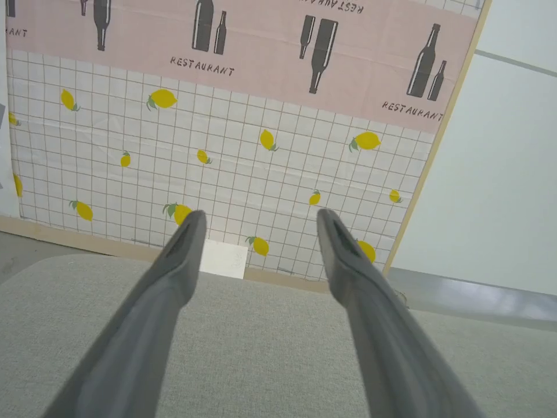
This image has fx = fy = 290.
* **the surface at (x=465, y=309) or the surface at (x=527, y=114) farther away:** The surface at (x=465, y=309).
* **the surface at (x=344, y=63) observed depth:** 78 cm.
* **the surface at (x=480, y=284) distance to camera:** 129 cm.
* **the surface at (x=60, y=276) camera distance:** 36 cm.
